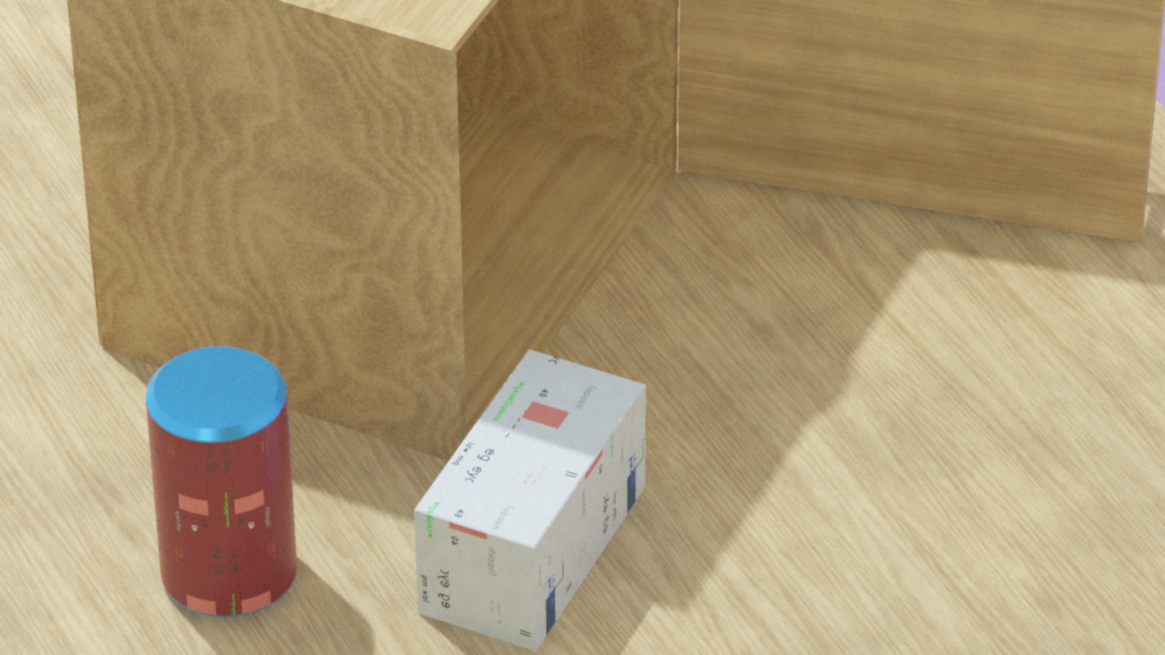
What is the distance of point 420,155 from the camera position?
88.07 inches

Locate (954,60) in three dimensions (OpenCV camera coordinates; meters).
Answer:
(0.190, -0.137, 2.433)

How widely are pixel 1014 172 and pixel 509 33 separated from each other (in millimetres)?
278

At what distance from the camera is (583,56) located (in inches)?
98.51

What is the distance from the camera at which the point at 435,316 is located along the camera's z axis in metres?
2.300

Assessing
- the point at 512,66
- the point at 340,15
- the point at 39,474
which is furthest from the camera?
the point at 512,66

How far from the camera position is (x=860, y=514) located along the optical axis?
233.0 centimetres

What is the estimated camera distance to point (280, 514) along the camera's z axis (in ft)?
7.380

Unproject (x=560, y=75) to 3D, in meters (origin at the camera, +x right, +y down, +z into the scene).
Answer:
(-0.012, -0.133, 2.518)

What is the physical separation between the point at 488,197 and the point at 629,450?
0.250m

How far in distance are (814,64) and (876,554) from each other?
0.289 metres

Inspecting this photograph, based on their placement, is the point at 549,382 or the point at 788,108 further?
the point at 788,108

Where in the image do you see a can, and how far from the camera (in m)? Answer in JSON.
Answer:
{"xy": [222, 480], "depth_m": 2.214}

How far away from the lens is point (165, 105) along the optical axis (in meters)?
2.294

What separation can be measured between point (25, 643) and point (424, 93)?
32.8 cm

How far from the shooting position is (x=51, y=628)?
89.46 inches

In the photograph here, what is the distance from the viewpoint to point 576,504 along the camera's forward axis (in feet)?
7.391
